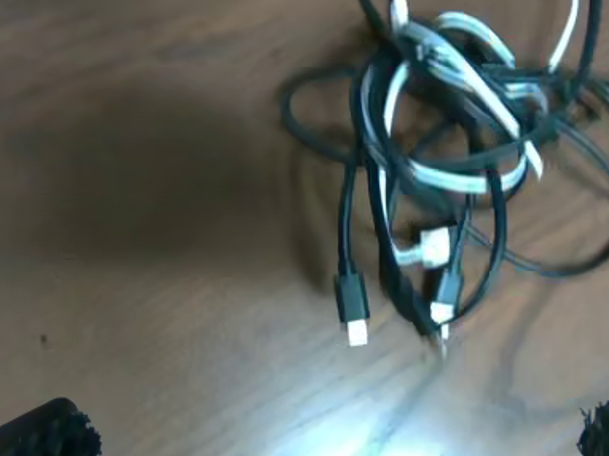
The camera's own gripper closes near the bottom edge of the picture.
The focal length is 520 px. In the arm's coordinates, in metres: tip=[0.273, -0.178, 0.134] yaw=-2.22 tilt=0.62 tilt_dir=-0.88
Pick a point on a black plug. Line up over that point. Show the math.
Black plug: pixel (353, 306)
Spot straight below the gripper: (287, 371)
Error right in the picture ≈ 0.023 m
Error up in the picture ≈ 0.028 m
Picture right, in the arm's axes = (cos(yaw), sin(yaw)) = (cos(-2.22), sin(-2.22)) = (-0.605, -0.797)
Picture up, in the arm's axes = (-sin(yaw), cos(yaw)) = (0.797, -0.605)
Move = error right × picture right + error up × picture up = 0.023 × (-0.605, -0.797) + 0.028 × (0.797, -0.605) = (0.008, -0.035) m
New position = tip + move = (0.273, -0.178) + (0.008, -0.035) = (0.281, -0.213) m
Distance to move = √(0.008² + (-0.035)²) = 0.036 m
Lined up before the move (within 0.02 m)? 0.036 ≥ 0.02, so no
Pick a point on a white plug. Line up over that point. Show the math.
White plug: pixel (424, 252)
Spot straight below the gripper: (287, 371)
Error right in the picture ≈ 0.061 m
Error up in the picture ≈ 0.054 m
Picture right, in the arm's axes = (cos(yaw), sin(yaw)) = (cos(-2.22), sin(-2.22)) = (-0.605, -0.797)
Picture up, in the arm's axes = (-sin(yaw), cos(yaw)) = (0.797, -0.605)
Move = error right × picture right + error up × picture up = 0.061 × (-0.605, -0.797) + 0.054 × (0.797, -0.605) = (0.006, -0.081) m
New position = tip + move = (0.273, -0.178) + (0.006, -0.081) = (0.279, -0.259) m
Distance to move = √(0.006² + (-0.081)²) = 0.081 m
Lined up before the move (within 0.02 m)? 0.081 ≥ 0.02, so no
